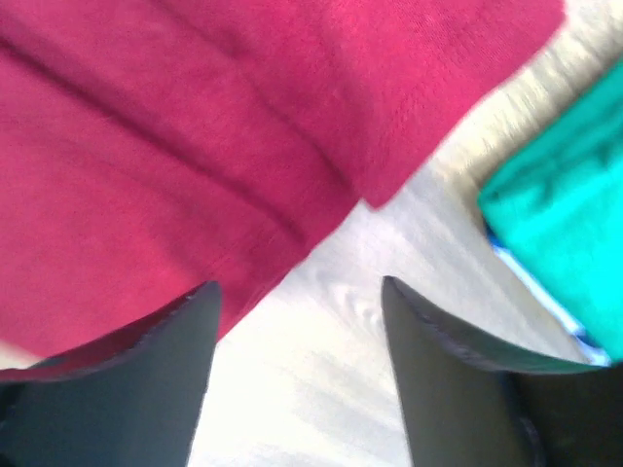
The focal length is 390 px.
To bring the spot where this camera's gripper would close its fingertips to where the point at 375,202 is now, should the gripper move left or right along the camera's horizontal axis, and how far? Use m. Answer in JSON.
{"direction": "right", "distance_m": 0.033}

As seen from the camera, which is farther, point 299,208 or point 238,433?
point 238,433

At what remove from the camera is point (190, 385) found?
0.11 metres

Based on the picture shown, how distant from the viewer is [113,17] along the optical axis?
0.13 m

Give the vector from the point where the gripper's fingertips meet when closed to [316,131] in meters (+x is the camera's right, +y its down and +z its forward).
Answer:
(0.007, -0.062, 0.009)

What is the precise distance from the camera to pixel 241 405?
232 millimetres

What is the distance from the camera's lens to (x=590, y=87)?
6.70 inches

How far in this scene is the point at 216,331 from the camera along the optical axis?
0.14m

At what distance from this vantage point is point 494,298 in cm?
22.8

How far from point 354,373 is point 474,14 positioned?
19.6 cm

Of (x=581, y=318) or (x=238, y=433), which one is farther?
(x=238, y=433)

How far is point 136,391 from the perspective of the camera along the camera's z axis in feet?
0.26

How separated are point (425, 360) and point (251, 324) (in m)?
0.13

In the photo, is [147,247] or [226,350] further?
[226,350]

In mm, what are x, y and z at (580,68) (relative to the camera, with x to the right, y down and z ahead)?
(116, -73, 165)

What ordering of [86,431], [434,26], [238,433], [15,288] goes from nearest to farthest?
1. [86,431]
2. [434,26]
3. [15,288]
4. [238,433]

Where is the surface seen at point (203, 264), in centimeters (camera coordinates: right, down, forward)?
(-5.1, 1.3, 17.9)

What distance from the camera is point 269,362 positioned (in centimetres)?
21.9

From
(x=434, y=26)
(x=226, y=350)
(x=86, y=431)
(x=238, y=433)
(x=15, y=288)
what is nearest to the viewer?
(x=86, y=431)

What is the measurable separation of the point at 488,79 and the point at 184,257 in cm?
15.1

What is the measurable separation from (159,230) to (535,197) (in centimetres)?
15.8

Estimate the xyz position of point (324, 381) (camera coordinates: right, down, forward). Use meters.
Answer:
(0.007, 0.089, 0.236)

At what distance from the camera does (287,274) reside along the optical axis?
0.19 m

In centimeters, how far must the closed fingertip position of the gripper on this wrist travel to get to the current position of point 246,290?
5.1

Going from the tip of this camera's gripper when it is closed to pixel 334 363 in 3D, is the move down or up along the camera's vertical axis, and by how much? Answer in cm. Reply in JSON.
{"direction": "down", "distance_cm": 5.7}

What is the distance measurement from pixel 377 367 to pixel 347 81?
16.9 cm

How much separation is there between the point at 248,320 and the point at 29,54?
0.14 metres
